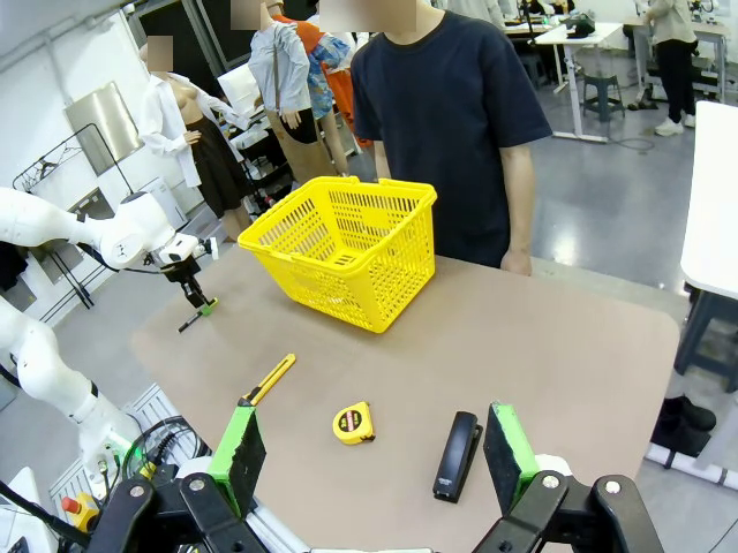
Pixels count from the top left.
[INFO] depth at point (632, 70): 392.8 cm
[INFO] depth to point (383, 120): 87.7 cm
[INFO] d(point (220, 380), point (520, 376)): 57.4 cm
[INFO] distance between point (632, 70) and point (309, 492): 557.1 cm
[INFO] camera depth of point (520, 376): 60.1 cm
